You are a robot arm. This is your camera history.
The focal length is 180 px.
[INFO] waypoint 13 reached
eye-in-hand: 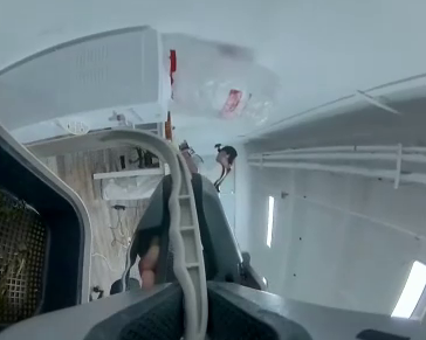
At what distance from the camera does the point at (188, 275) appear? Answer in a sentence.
Seen from the camera, the point at (188, 275) lies at a depth of 8.8 centimetres.
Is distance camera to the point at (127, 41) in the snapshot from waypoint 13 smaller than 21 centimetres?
nope
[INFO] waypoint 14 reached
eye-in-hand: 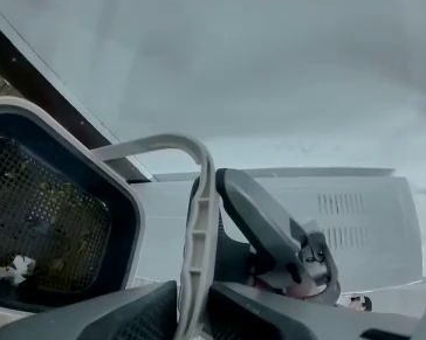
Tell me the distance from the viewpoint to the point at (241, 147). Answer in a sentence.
The camera is separated from the point at (241, 147) by 39.3 centimetres.
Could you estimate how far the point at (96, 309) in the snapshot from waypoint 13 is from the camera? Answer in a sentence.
Measured from the camera, the point at (96, 309) in the snapshot from waypoint 13 is 5.3 centimetres away.
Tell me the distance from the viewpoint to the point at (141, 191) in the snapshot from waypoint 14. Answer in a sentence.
The point at (141, 191) in the snapshot from waypoint 14 is at a depth of 49.4 centimetres.
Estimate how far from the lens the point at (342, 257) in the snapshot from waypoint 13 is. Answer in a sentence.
The distance between the lens and the point at (342, 257) in the snapshot from waypoint 13 is 255.9 centimetres.
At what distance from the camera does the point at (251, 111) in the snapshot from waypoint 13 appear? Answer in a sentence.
The z-distance from the camera to the point at (251, 111) in the snapshot from waypoint 13 is 77.3 centimetres.
